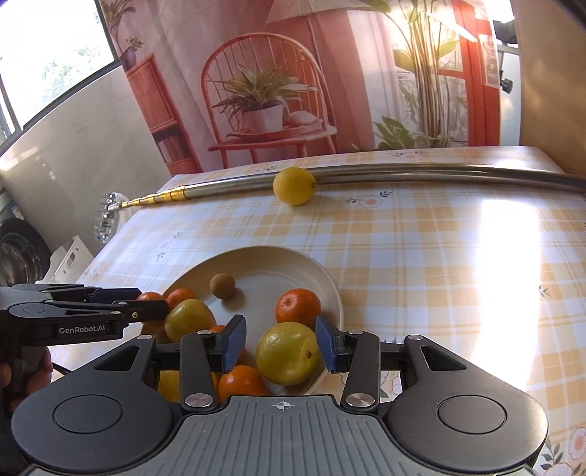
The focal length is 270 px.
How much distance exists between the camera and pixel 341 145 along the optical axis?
774 mm

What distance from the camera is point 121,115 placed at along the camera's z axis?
104.7cm

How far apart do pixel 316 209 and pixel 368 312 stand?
0.602 feet

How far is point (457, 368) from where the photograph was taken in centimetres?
6.5

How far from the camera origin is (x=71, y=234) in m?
1.195

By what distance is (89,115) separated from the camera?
0.969 meters

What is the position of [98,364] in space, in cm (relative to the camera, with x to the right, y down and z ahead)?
(-5.4, 3.3, 6.4)

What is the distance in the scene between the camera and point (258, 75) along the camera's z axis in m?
0.685

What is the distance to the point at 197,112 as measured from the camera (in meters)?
0.841

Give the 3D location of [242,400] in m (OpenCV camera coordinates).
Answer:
(-0.009, 0.034, 0.058)

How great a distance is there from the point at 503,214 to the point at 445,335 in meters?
0.197

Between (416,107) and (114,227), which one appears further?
(114,227)

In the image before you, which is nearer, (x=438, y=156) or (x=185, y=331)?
(x=185, y=331)

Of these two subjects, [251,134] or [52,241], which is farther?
[52,241]

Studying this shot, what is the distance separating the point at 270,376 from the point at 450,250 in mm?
217

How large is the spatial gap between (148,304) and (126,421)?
0.170 m

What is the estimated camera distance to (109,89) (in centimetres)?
94.6
